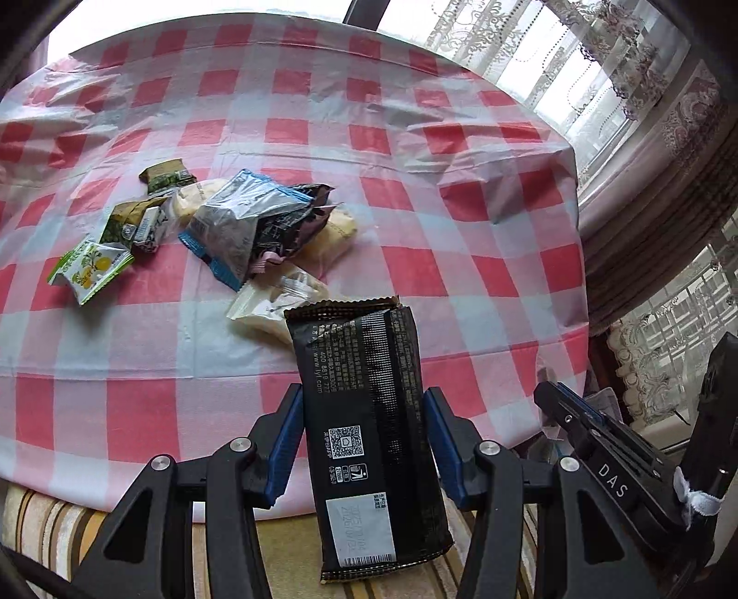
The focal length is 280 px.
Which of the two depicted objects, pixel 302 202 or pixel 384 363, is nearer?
pixel 384 363

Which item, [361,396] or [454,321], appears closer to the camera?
[361,396]

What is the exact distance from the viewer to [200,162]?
23.9 centimetres

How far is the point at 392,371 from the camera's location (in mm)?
108

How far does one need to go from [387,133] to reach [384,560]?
444mm

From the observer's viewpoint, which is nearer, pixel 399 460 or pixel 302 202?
pixel 399 460

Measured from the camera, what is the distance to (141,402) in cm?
13.3

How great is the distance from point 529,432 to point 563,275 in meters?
0.205

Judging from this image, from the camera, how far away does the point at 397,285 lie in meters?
0.242

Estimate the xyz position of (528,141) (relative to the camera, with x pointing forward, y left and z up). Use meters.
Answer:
(0.285, -0.226, 0.243)

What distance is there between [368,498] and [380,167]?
0.347m

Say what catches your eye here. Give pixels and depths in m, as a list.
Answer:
- long black snack bar [369,415]: 0.100 m
- red-and-white checked tablecloth [461,258]: 0.291 m

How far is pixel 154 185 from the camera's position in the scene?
0.189 metres

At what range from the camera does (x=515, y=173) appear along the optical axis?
0.296 m

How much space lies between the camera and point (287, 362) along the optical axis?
0.590 feet

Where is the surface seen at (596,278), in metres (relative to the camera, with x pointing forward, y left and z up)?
(1.225, -1.337, 0.230)

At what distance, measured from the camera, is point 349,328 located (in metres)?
0.115

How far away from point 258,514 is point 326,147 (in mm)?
370
